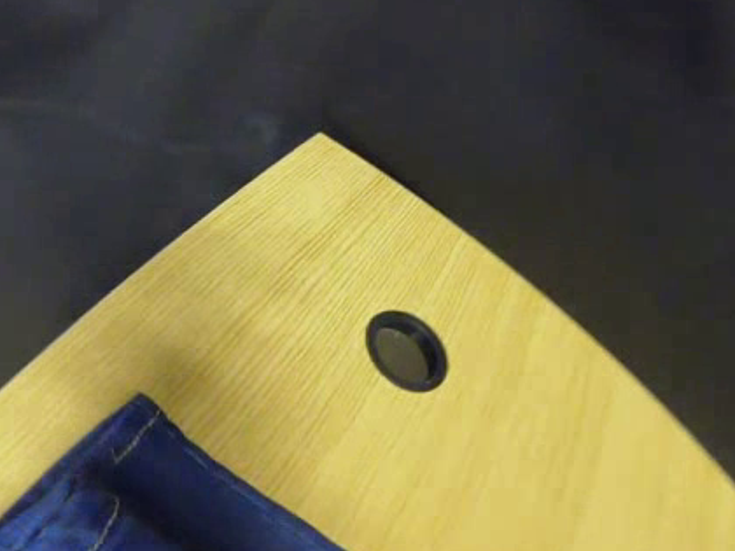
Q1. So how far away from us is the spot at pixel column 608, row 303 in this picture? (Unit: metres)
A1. 0.437 m.

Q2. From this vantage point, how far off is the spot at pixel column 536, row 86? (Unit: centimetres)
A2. 34.8 cm.

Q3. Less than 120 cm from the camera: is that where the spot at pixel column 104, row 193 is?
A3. Yes.

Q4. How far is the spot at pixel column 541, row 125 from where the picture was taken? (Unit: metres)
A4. 0.366 m.

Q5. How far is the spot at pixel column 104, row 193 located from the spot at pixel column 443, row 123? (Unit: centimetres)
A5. 33.2 cm.

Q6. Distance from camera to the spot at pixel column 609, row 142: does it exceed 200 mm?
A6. Yes.

